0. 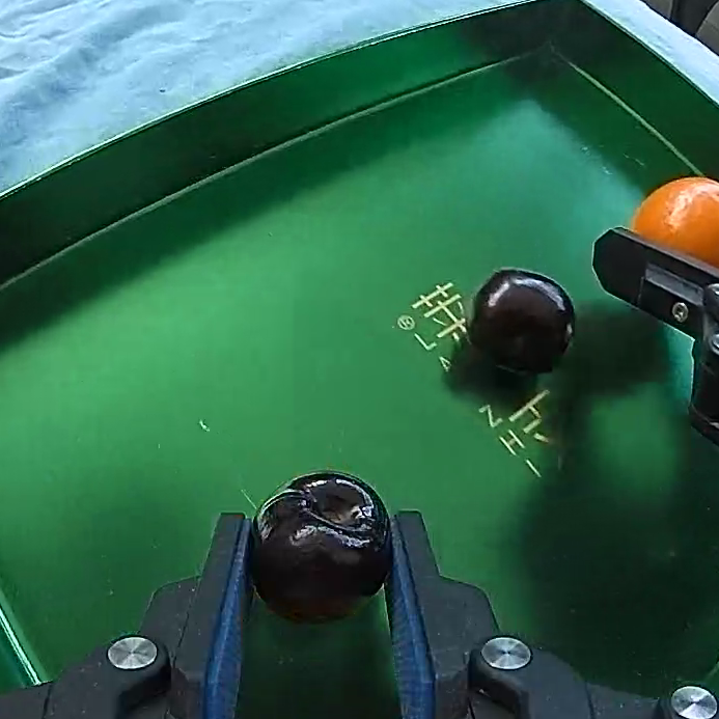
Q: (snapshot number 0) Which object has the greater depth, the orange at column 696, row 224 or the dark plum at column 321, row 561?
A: the orange
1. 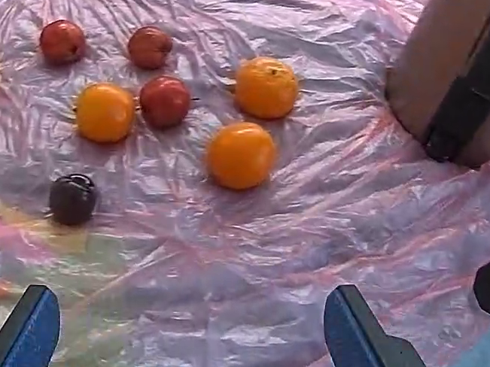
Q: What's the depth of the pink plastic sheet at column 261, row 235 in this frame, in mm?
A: approximately 250 millimeters
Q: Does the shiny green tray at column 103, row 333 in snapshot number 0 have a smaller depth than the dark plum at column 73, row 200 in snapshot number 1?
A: yes
